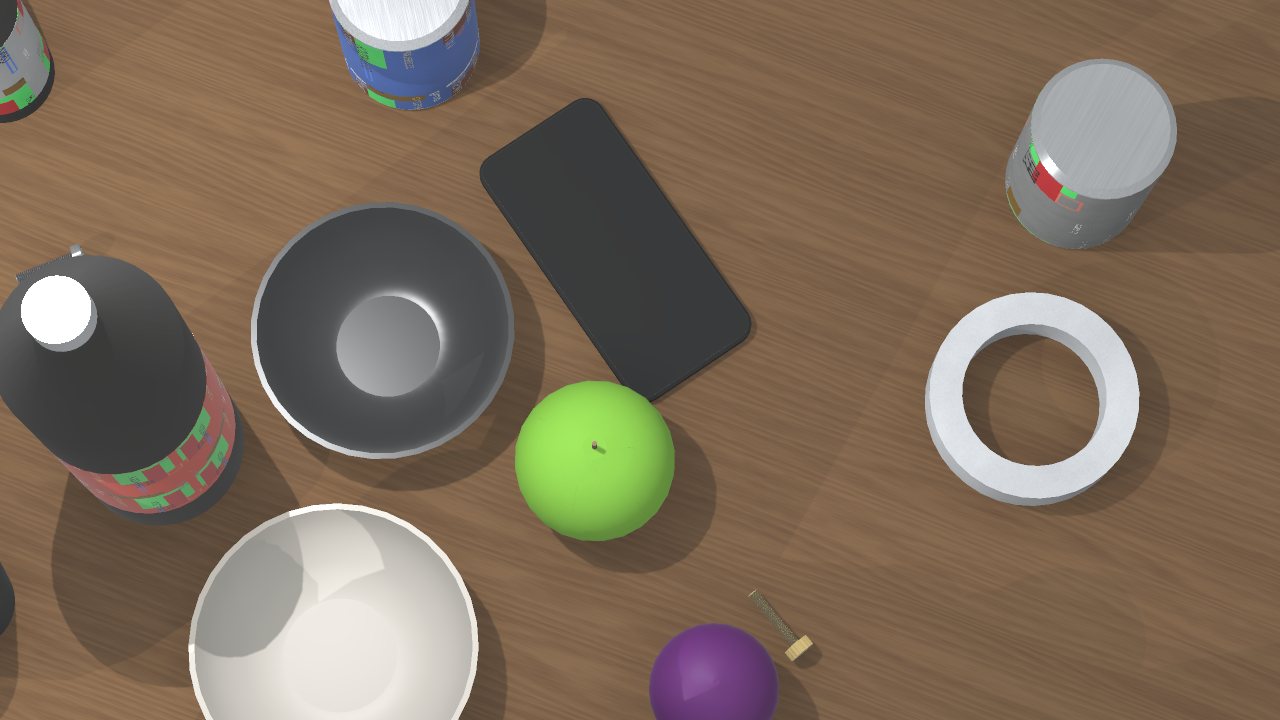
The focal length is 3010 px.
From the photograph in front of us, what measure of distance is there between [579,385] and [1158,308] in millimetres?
319

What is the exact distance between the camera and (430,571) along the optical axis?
155.4 cm

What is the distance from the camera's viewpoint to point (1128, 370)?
158.2 centimetres

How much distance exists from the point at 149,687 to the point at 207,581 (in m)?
0.074

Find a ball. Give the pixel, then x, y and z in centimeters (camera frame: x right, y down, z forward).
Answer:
(714, 676), at (3.7, 15.8, 150.3)

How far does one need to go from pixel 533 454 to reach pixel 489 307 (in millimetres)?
98

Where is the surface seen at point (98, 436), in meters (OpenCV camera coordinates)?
(-0.243, 0.034, 1.353)

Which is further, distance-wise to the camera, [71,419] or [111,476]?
[111,476]

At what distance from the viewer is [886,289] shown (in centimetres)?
161.5

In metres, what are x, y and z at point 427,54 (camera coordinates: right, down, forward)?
(-0.109, -0.157, 1.543)

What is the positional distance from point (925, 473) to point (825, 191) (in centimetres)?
16.3

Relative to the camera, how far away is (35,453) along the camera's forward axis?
1.591 metres

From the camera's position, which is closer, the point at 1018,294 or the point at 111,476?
the point at 111,476

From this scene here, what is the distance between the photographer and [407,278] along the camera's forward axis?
1.607 m

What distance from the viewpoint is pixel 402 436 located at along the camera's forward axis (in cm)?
157.5

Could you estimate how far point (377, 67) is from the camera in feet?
5.127

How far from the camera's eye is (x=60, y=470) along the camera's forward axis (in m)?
1.589

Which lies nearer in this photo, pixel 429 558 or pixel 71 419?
pixel 71 419
